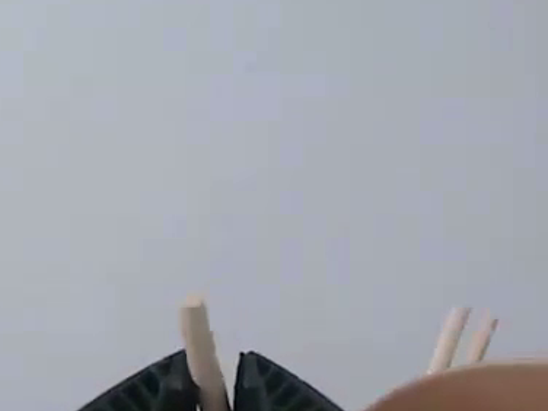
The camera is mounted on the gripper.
The point at (512, 201) closer than 900 mm to the lens?
a) No b) Yes
=> b) Yes
How far back is the point at (59, 292) relative to the point at (200, 53), as seen by the camera?
a) 39 mm b) 78 mm
=> b) 78 mm
what's the real distance the point at (200, 53) to the point at (353, 19)
a) 176 mm b) 113 mm
=> b) 113 mm
camera to the point at (522, 298) distance pls
a) 121 mm b) 469 mm c) 62 mm d) 239 mm
=> b) 469 mm
please estimate depth for the point at (353, 19)
a) 457 mm b) 267 mm c) 1342 mm d) 783 mm
=> a) 457 mm
How much distance lies between the point at (471, 235) and the point at (59, 292), point to point?
a) 346 mm b) 587 mm
=> a) 346 mm
